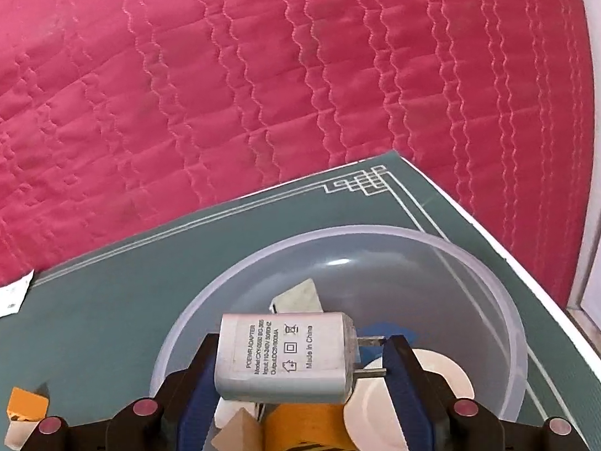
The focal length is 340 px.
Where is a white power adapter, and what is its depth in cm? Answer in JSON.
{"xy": [270, 357], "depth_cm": 10.2}
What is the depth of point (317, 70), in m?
0.406
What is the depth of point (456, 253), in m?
0.212
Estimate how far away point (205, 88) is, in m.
0.399
